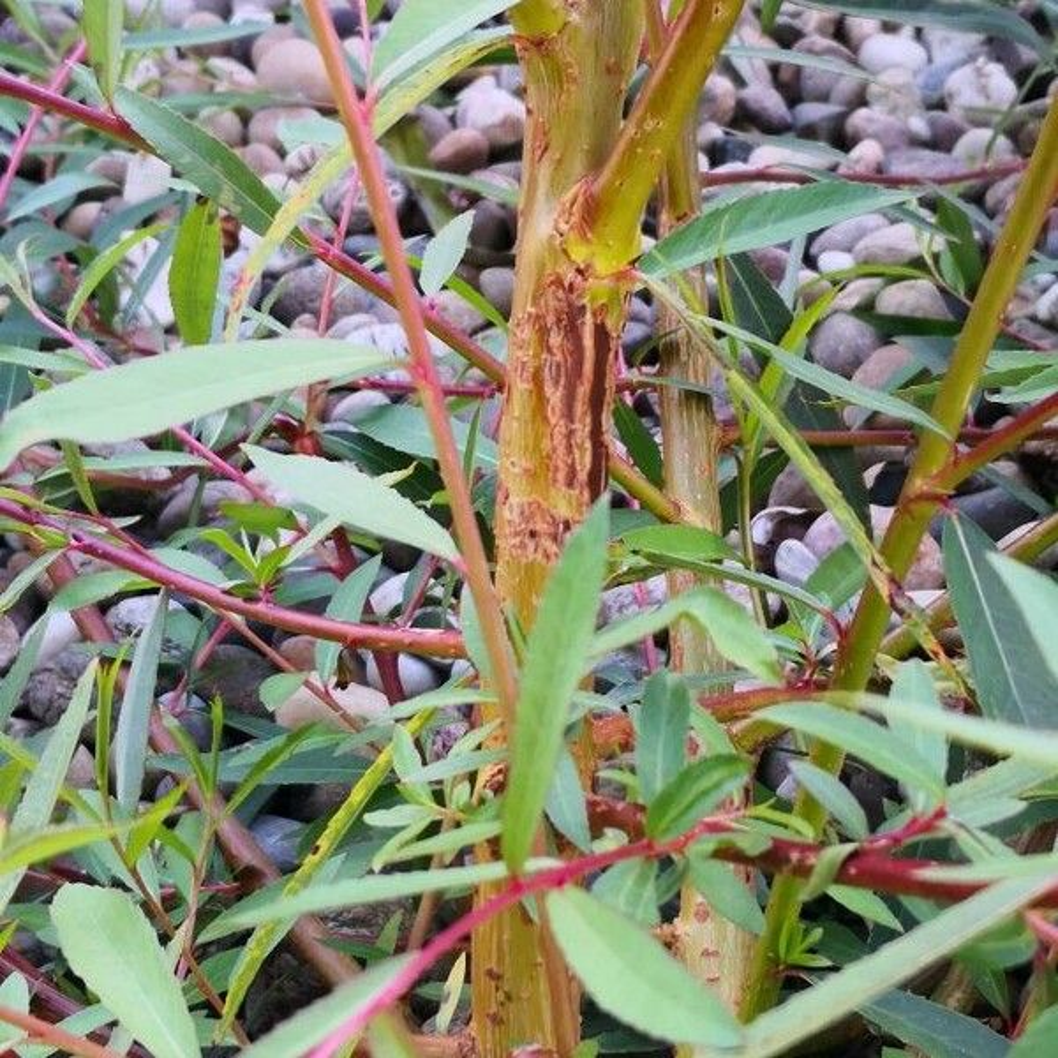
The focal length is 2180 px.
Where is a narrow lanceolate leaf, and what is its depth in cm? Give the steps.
Location: (551, 681)
Edge pixels: (508, 864), (596, 505)
Span in pixels = sqrt((596 - 508)**2 + (864 - 505)**2) = 370 px
Real span ~ 9.0 cm
Depth = focal length * real span / span in pixels = 2180 * 9.0 / 370 = 53.0 cm
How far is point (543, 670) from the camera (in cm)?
53.0
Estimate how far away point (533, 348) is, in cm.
65.4
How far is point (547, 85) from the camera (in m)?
0.646
